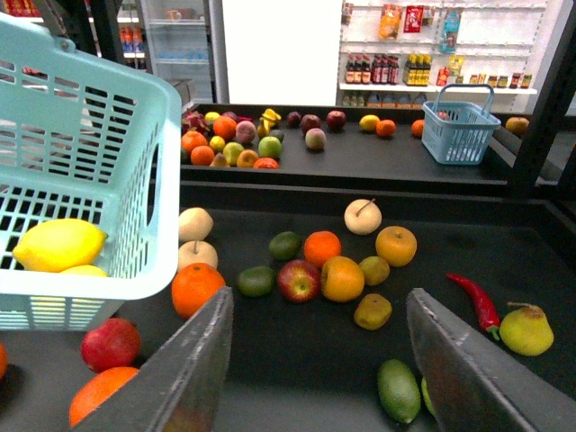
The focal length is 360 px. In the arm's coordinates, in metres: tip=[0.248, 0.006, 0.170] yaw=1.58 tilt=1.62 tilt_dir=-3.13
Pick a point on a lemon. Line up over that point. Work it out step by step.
Lemon: pixel (58, 245)
Where the gripper would land: below the image
Error right in the image ≈ -0.285 m
Error up in the image ≈ 0.280 m
Image right, in the arm's axes = (cos(yaw), sin(yaw)) = (cos(1.58), sin(1.58)) = (-0.009, 1.000)
Image up, in the arm's axes = (-sin(yaw), cos(yaw)) = (-1.000, -0.009)
Move = error right · image right + error up · image up = -0.285 · (-0.009, 1.000) + 0.280 · (-1.000, -0.009) = (-0.277, -0.288) m
Target = tip + move = (0.248, 0.006) + (-0.277, -0.288) = (-0.029, -0.282) m
Length of the move = √((-0.277)² + (-0.288)²) = 0.400 m
Lined up before moving (within 0.02 m)? 0.400 ≥ 0.02, so no
